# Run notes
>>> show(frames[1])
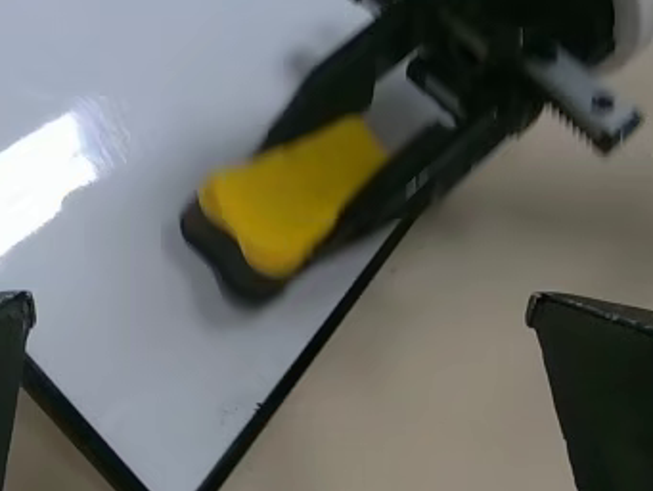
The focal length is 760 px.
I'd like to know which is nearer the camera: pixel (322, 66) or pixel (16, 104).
Pixel (16, 104) is closest.
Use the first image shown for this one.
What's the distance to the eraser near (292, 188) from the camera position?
Depth: 20.7cm.
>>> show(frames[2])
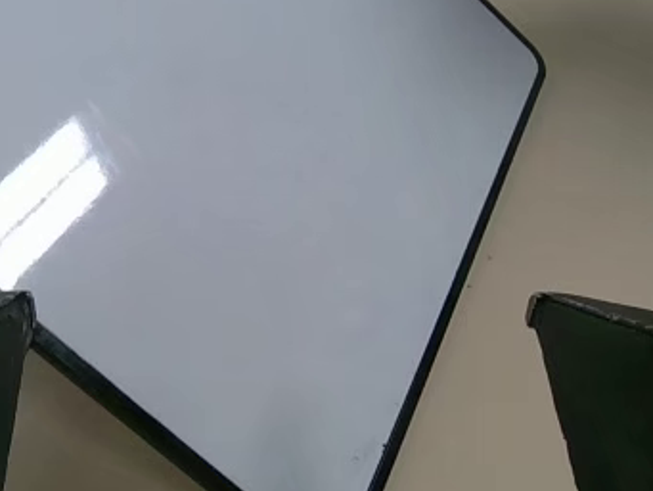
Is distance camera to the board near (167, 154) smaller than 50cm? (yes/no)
yes
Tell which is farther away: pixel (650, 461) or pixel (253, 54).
Pixel (253, 54), by depth.
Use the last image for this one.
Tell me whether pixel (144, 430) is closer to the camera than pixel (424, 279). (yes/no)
yes
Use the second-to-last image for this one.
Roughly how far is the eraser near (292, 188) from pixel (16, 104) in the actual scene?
roughly 7.6cm
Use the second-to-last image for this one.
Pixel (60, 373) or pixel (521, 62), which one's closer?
Pixel (60, 373) sits closer.
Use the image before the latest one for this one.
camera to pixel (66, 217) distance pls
18.5cm, roughly.
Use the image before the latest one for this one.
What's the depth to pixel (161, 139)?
Around 21.4cm.
